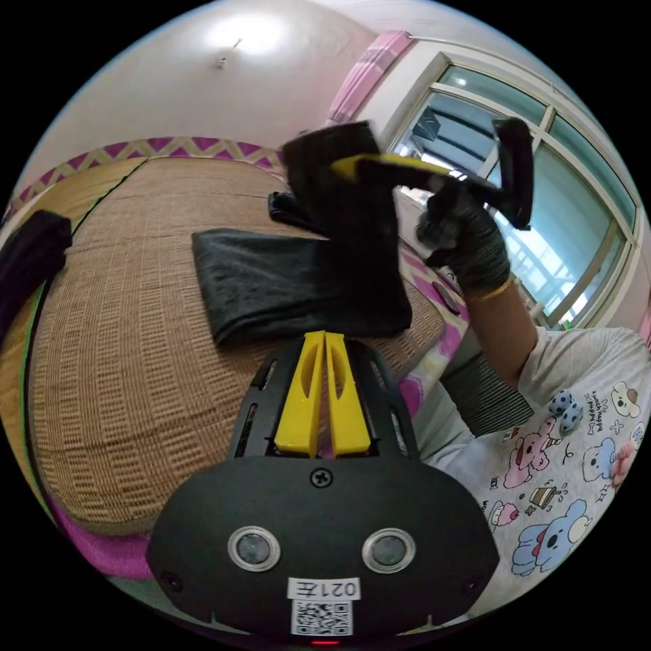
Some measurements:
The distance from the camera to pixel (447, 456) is 336 mm.
